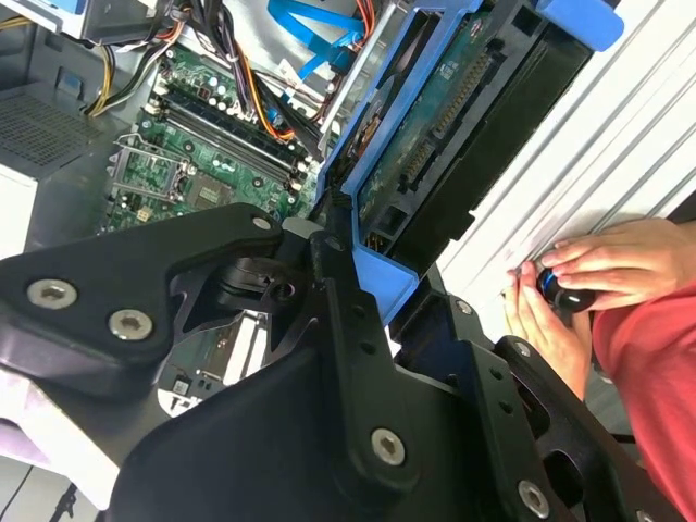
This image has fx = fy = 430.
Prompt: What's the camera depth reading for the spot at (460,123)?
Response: About 0.109 m from the camera.

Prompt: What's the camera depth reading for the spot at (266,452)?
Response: About 0.064 m from the camera.

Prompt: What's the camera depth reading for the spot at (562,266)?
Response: About 0.474 m from the camera.

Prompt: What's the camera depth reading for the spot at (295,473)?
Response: About 0.063 m from the camera.

